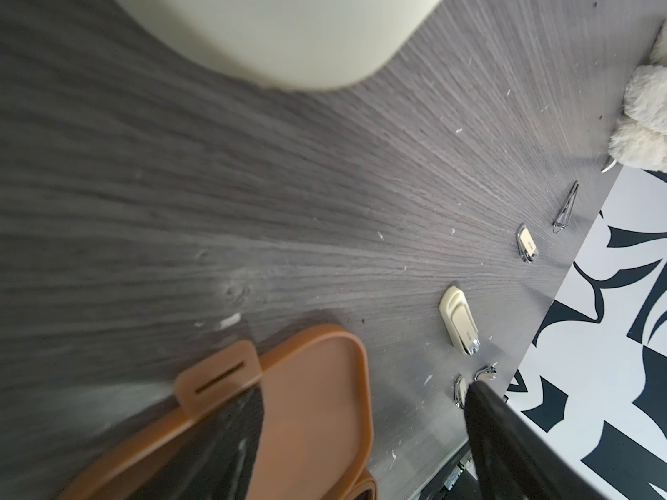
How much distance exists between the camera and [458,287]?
18.4 centimetres

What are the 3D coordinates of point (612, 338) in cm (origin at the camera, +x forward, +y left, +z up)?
(53.5, -57.7, -17.2)

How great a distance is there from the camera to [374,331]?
13.6 cm

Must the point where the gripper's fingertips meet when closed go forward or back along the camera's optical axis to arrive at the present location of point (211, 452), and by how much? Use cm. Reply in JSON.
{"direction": "back", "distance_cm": 2.5}

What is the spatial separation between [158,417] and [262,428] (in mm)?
37

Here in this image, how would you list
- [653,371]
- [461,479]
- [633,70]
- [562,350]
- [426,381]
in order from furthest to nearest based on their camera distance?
[562,350] > [653,371] > [461,479] > [633,70] > [426,381]

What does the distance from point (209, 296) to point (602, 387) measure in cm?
79.0

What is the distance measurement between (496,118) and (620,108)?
1.054 feet

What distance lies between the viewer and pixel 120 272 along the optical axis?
0.06m

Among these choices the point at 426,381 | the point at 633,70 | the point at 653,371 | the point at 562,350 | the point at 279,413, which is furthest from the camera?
the point at 562,350

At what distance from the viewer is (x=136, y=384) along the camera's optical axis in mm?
74

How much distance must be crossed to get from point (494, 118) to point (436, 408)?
252mm

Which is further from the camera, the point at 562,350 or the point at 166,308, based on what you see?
the point at 562,350

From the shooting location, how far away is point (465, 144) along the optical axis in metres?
0.12

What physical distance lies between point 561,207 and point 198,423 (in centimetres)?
36.7

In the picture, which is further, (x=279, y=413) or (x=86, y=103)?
(x=279, y=413)

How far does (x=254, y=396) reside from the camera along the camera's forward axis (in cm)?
9.4

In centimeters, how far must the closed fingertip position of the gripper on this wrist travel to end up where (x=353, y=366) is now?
3.0

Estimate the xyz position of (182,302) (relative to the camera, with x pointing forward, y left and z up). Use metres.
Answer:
(0.073, 0.036, -0.012)

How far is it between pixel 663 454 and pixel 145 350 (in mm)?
829

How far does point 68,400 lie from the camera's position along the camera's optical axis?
0.218ft

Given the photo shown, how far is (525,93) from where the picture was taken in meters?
0.14

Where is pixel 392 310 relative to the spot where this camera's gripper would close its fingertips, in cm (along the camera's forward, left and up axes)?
(4.4, -2.2, 1.9)

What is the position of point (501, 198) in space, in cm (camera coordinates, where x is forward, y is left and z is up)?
(17.0, -10.8, 3.1)

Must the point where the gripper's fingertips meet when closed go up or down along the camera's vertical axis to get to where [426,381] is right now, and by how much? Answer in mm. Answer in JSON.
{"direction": "down", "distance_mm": 50}

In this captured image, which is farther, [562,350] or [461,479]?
[562,350]

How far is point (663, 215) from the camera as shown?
49.5cm
